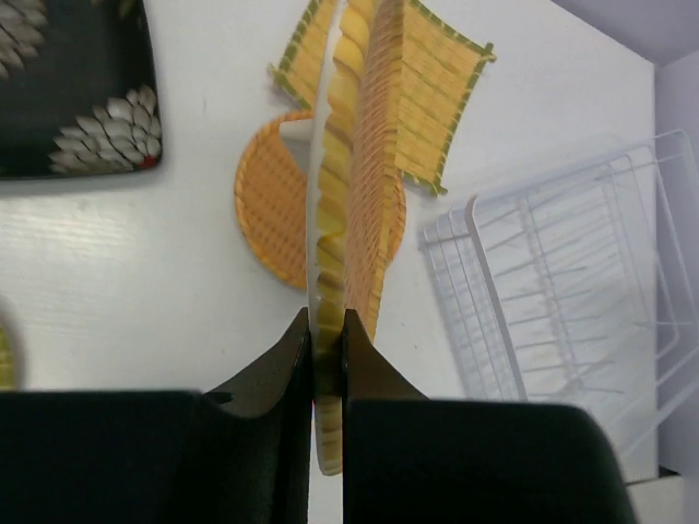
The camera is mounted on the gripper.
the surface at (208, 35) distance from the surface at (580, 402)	62.6 centimeters.
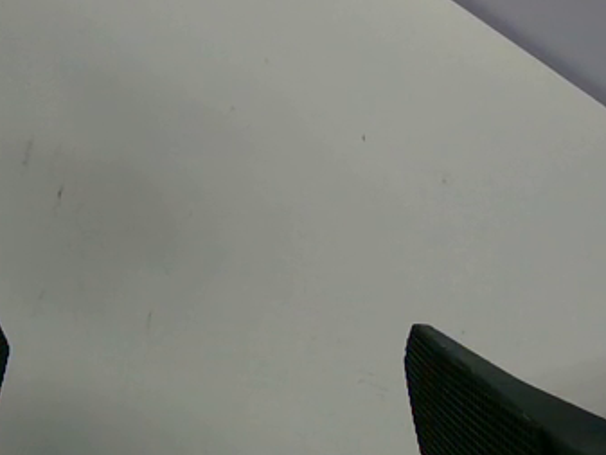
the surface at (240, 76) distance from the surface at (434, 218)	18.6 centimeters.
